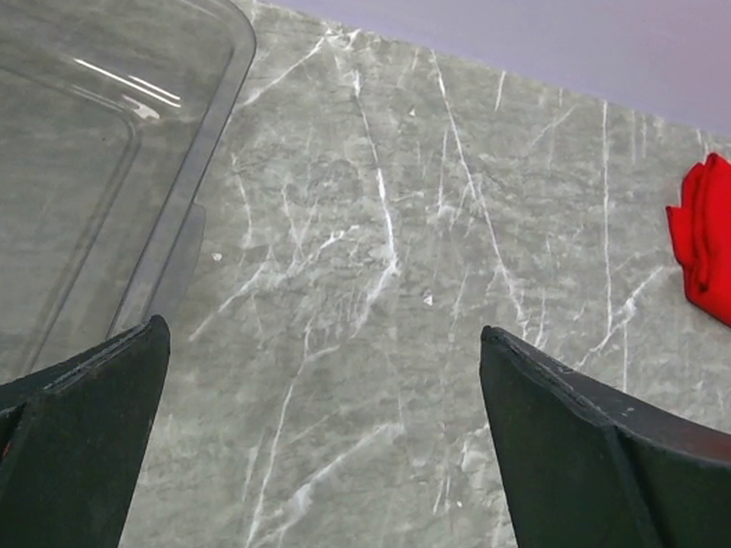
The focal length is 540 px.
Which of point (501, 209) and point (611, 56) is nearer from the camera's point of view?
point (501, 209)

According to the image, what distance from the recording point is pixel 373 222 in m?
0.466

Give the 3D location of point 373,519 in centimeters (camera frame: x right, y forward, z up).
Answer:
(0.5, 37.4, -17.0)

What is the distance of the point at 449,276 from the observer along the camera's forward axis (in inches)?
18.81

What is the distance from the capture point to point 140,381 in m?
0.128

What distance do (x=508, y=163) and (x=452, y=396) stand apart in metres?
0.258

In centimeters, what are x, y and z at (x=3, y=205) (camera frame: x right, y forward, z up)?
(-24.3, 35.2, 4.6)

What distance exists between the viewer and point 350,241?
17.74 inches

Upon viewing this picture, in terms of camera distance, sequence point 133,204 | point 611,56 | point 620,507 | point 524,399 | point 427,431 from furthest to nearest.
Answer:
point 611,56 → point 427,431 → point 133,204 → point 524,399 → point 620,507

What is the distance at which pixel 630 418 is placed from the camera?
0.281 ft

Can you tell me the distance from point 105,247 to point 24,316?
0.068 metres

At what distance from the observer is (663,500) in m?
0.065

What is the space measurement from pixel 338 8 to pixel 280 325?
0.333 m

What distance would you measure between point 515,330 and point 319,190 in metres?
0.211

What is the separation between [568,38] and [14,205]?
0.555 m

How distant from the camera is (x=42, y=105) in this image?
388 millimetres

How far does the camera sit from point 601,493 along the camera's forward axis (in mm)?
81

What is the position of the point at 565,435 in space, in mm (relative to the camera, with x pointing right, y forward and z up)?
(34, 94, -28)

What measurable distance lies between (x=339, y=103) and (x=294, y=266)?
177 millimetres

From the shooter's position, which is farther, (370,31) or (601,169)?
(601,169)

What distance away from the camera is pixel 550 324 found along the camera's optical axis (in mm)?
503

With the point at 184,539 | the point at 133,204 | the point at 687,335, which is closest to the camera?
the point at 184,539

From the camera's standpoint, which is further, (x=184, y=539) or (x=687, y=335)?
(x=687, y=335)
